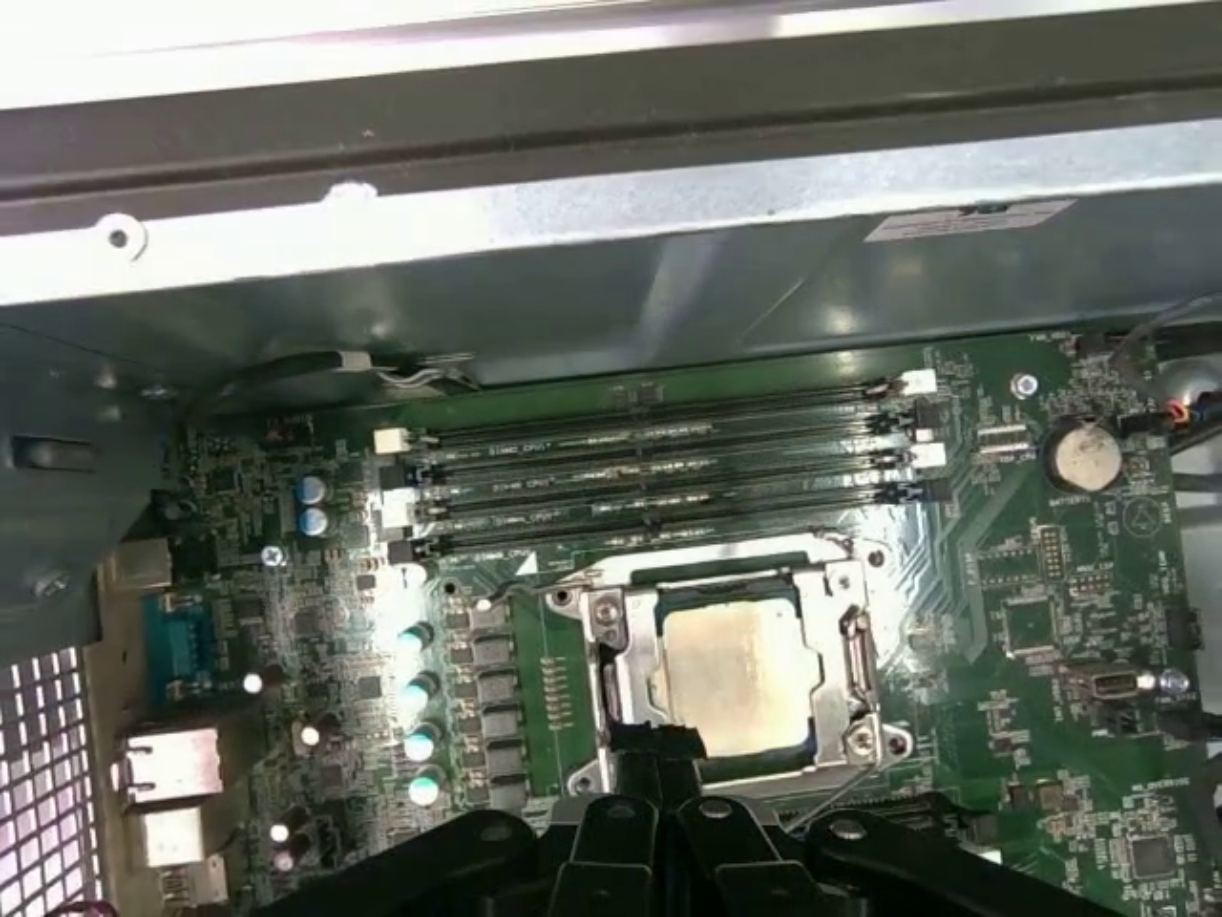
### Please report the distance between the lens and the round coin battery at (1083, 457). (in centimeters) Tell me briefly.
The round coin battery at (1083, 457) lies at roughly 22 centimeters from the camera.

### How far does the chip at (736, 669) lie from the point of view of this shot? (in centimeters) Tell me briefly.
The range from the camera to the chip at (736, 669) is 22 centimeters.

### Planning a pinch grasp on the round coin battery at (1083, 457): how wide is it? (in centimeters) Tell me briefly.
To fit around the round coin battery at (1083, 457), the fingers should spread 2 centimeters.

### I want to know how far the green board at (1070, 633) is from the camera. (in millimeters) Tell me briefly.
The green board at (1070, 633) sits 229 millimeters from the camera.

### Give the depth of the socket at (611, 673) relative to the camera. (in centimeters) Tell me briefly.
Relative to the camera, the socket at (611, 673) sits at a depth of 22 centimeters.

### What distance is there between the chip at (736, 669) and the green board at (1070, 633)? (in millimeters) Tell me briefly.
The straight-line distance between the chip at (736, 669) and the green board at (1070, 633) is 106 millimeters.

